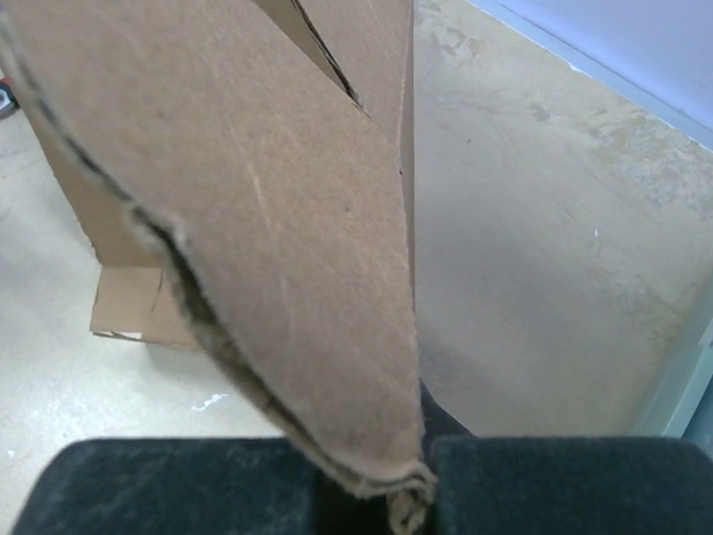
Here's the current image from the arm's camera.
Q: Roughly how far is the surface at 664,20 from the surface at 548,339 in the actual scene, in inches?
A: Looks like 12.4 inches.
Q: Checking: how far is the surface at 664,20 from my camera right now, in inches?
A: Looks like 17.2 inches.
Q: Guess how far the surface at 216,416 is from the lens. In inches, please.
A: The surface at 216,416 sits about 16.3 inches away.
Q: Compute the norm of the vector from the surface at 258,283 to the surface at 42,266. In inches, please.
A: About 19.5 inches.
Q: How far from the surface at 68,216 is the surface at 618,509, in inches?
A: Roughly 21.7 inches in a straight line.
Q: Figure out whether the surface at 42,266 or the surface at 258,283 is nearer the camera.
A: The surface at 258,283 is the nearer one.
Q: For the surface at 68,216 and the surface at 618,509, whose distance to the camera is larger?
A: The farther one is the surface at 68,216.
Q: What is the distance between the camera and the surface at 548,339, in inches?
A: The depth is 16.0 inches.
